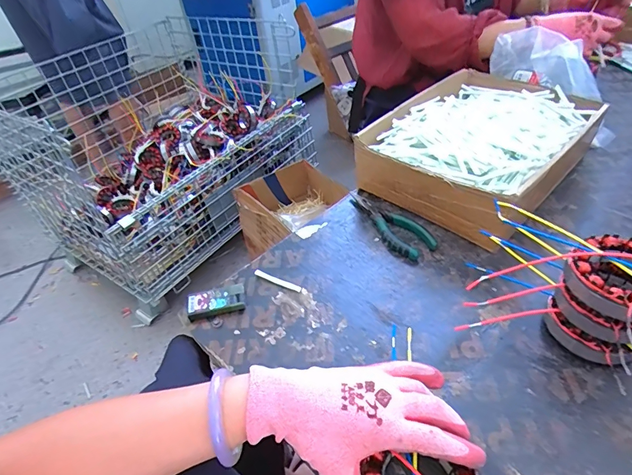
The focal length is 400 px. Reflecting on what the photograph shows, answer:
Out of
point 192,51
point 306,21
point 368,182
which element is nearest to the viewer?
point 368,182

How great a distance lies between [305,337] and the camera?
438 millimetres

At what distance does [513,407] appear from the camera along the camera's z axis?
365 mm

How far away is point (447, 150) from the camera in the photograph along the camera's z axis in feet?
1.715

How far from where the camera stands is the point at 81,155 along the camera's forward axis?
1558 mm

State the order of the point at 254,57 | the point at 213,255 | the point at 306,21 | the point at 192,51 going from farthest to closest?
the point at 192,51 → the point at 254,57 → the point at 213,255 → the point at 306,21

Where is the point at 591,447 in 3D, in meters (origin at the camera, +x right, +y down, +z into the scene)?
(0.232, 0.177, 0.334)

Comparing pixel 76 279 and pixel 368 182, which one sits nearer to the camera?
pixel 368 182

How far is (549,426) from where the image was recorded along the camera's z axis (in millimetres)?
351

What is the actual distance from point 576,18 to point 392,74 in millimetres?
357

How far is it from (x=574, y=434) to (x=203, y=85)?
1.617 meters

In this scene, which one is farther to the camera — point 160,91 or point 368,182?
point 160,91

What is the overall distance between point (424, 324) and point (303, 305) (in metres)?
0.139

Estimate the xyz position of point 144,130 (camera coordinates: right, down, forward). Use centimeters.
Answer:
(-71.1, -44.4, 164.8)

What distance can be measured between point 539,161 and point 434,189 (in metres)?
0.143

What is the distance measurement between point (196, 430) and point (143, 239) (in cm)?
84.6

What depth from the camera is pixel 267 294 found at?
488 mm

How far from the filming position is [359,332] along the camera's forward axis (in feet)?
1.436

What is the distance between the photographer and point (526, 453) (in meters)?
0.336

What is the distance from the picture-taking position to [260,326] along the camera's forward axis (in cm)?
45.4

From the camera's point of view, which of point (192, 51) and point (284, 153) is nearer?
point (284, 153)

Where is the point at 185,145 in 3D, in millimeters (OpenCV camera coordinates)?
(-385, -272, 1174)

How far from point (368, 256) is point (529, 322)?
19.8 cm
